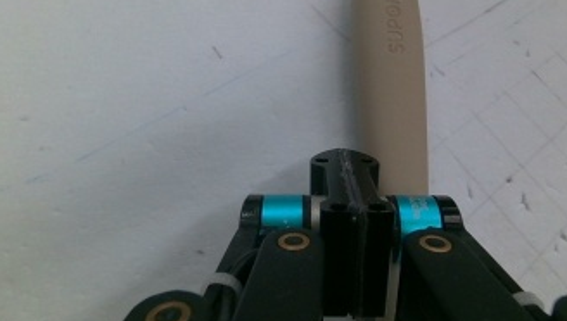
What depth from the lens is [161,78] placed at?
0.397 feet

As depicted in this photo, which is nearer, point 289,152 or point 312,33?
point 289,152

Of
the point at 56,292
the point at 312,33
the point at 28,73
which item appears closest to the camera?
the point at 56,292

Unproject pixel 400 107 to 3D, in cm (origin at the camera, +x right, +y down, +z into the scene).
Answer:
(3.5, -1.6, 10.9)

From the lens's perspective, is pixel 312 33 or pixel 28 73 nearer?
pixel 28 73

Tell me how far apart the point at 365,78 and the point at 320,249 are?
70mm

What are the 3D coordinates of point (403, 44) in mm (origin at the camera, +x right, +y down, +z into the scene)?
(39, -38, 119)

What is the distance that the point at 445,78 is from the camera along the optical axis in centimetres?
13.8

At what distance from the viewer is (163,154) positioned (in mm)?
111

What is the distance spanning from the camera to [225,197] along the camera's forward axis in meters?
0.109

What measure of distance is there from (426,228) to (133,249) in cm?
7.3

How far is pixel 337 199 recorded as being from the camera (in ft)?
0.246

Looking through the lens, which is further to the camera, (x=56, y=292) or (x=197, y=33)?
(x=197, y=33)

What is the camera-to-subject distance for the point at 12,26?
0.121 meters

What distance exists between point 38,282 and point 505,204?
13.7cm

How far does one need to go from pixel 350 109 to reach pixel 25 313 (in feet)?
0.345

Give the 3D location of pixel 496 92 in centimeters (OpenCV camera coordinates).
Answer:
(8.2, -2.6, 13.9)

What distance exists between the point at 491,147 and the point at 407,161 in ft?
0.168

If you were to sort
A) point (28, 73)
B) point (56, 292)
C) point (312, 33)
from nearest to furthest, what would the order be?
point (56, 292) → point (28, 73) → point (312, 33)

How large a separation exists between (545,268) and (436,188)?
42 millimetres

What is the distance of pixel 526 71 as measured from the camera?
14.6cm

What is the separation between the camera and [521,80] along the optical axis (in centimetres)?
14.4

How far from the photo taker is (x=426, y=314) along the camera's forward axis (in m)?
0.058
